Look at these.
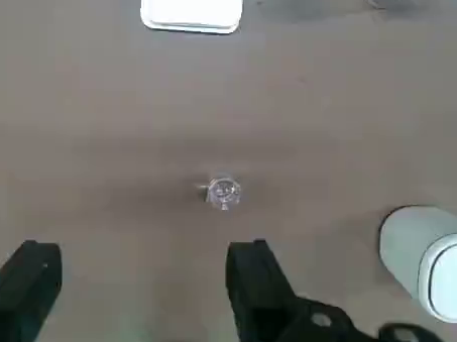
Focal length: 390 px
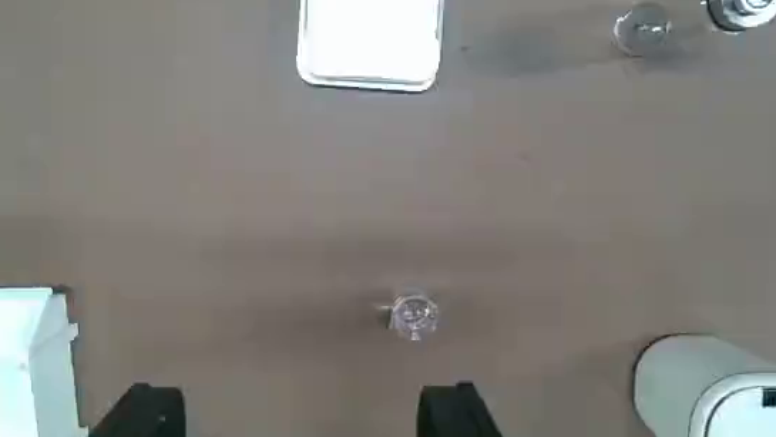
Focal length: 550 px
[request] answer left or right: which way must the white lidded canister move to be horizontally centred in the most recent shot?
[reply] left
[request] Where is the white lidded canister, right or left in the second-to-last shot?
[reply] right
